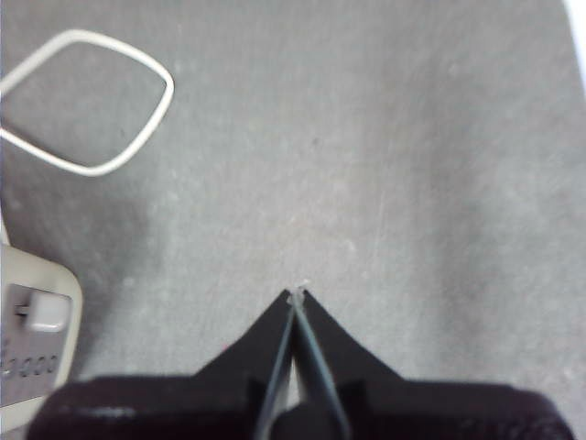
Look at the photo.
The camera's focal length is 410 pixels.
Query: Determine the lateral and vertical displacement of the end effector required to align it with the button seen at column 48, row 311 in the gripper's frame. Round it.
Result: 18 cm left and 9 cm down
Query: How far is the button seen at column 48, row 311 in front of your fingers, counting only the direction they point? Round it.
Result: 15 cm
